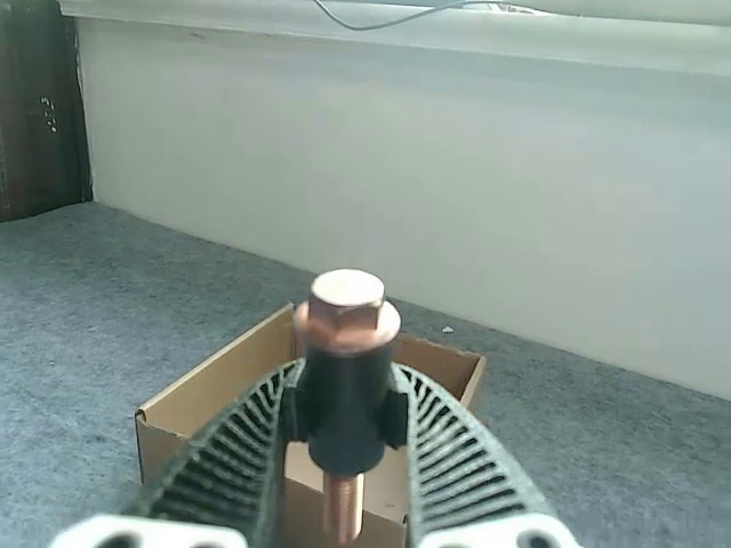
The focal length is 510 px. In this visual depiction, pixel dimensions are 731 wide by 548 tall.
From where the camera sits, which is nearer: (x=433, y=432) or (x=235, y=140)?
(x=433, y=432)

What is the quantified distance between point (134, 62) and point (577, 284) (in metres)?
0.548

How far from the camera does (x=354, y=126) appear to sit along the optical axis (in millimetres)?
491

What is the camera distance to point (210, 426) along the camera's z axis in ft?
0.316

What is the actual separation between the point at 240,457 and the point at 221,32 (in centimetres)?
54.0

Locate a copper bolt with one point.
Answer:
[346, 305]

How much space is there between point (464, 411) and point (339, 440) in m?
0.029

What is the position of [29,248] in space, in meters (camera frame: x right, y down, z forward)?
(-0.392, -0.029, 0.579)

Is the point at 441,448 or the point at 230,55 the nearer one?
the point at 441,448

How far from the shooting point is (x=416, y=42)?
1.319 ft

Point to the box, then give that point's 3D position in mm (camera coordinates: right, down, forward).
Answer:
(447, 363), at (48, 62, 357)

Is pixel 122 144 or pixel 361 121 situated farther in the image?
pixel 122 144

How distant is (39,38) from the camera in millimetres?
603

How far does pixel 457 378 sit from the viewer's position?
35.7 cm

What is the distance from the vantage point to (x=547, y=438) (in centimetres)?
35.5

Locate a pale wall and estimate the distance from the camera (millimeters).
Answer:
[458, 150], 449 millimeters

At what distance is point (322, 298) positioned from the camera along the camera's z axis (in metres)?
0.104

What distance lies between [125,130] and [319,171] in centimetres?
29.4

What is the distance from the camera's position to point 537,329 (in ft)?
1.549

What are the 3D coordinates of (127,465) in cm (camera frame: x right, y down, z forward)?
(-14.5, 11.0, 29.9)
